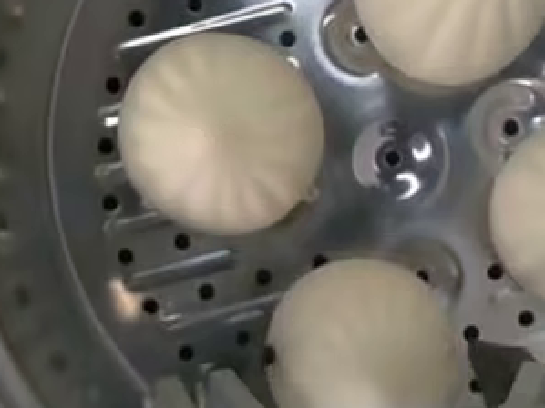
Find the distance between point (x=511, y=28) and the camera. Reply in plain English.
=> The camera sees point (x=511, y=28) at a depth of 20.4 centimeters.
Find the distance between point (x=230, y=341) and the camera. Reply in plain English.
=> The camera sees point (x=230, y=341) at a depth of 25.7 centimeters.
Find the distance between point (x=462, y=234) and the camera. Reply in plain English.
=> The camera sees point (x=462, y=234) at a depth of 24.5 centimeters.
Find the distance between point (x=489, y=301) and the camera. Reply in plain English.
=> The camera sees point (x=489, y=301) at a depth of 24.4 centimeters.
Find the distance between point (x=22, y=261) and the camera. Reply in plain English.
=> The camera sees point (x=22, y=261) at a depth of 22.9 centimeters.
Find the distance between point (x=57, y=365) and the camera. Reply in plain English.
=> The camera sees point (x=57, y=365) at a depth of 22.4 centimeters.
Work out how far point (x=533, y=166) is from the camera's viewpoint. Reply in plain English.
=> Point (x=533, y=166) is at a depth of 20.8 centimeters.
